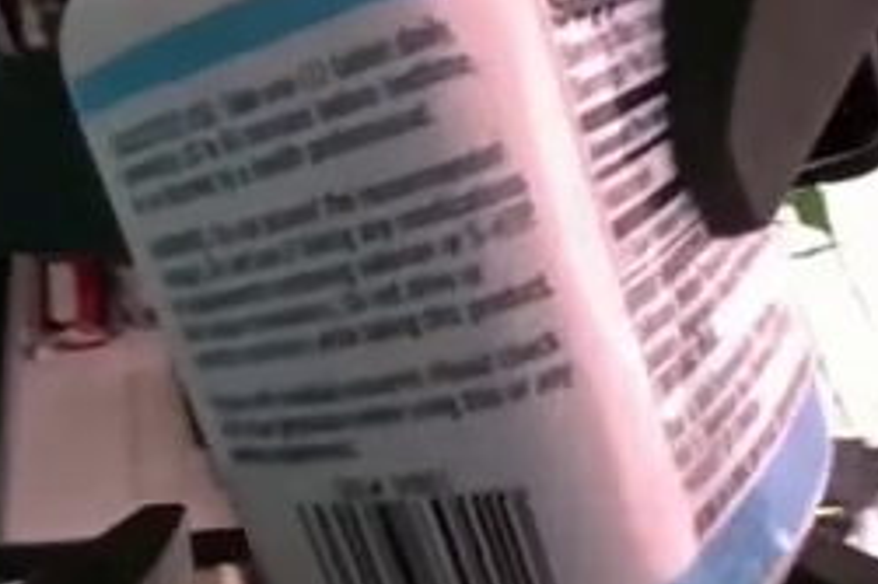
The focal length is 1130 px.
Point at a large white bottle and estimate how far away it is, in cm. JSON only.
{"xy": [498, 365], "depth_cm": 8.6}
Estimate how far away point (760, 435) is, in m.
0.096
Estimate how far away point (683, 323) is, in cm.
9.0
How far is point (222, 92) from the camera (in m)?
0.088
